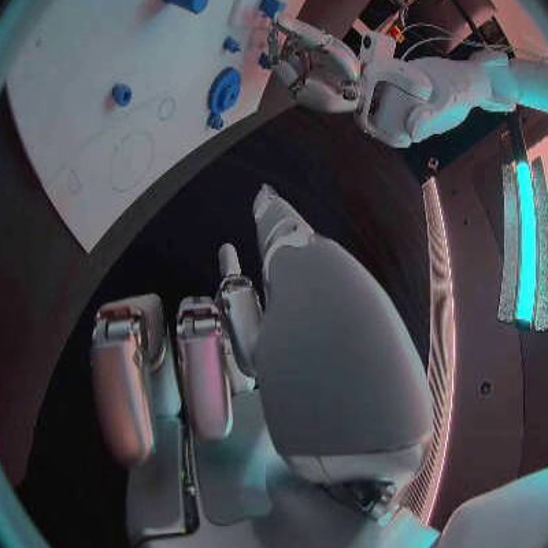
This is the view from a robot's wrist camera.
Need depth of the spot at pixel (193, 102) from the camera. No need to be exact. 19 centimetres
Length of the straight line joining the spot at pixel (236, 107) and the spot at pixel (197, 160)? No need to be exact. 11 centimetres
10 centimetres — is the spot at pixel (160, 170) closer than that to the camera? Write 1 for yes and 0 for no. 0
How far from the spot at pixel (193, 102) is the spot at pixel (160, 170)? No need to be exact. 9 centimetres
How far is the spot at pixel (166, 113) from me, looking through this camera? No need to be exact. 17 centimetres
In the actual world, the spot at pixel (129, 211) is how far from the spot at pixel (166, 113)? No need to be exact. 13 centimetres
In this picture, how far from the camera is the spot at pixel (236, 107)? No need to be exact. 29 centimetres
